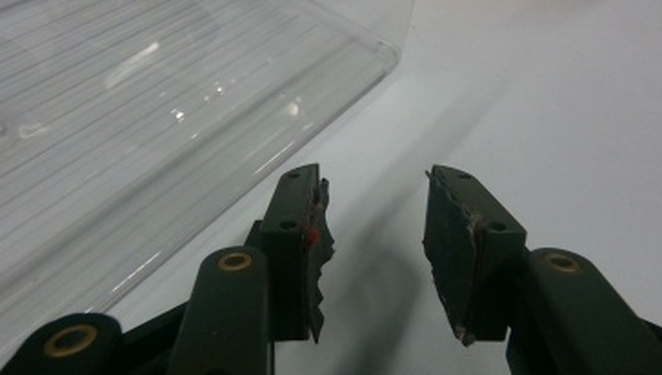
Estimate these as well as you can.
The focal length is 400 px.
(1) Compared with the point at (315, 84), is the point at (110, 281) farther from the camera? True or false?
Solution: false
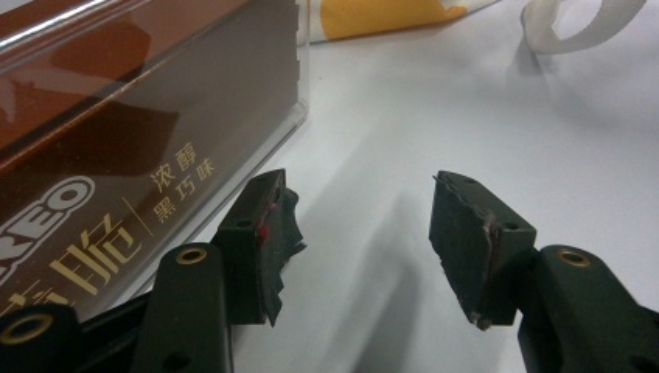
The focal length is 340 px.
(2) Compared with the point at (282, 69), is the point at (190, 275) farther from the camera? True or false?
Solution: false
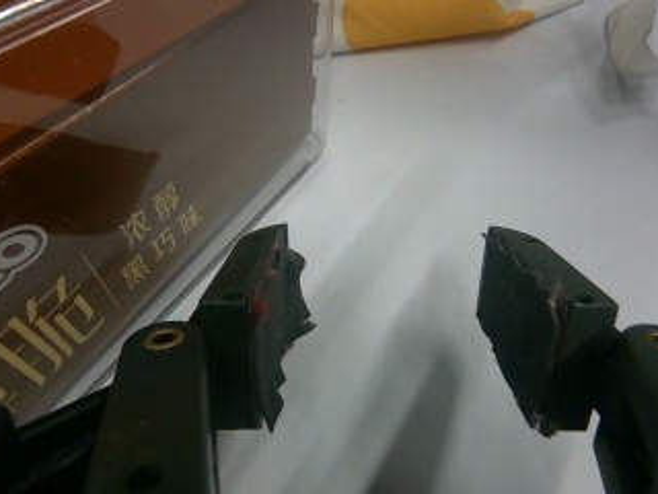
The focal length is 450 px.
(3) Compared with the point at (628, 293), is the point at (13, 97) farther from the camera? True or false?
Solution: false
